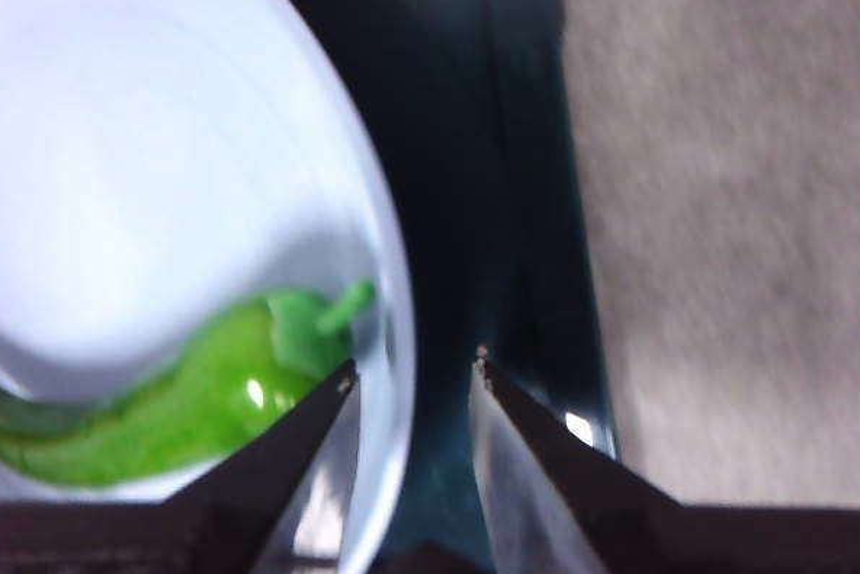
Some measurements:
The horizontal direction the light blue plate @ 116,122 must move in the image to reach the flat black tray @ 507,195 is right.
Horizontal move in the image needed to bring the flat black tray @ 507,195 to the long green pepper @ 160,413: left.
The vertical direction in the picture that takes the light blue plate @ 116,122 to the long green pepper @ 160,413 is down.
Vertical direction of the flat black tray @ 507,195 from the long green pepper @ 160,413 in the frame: up
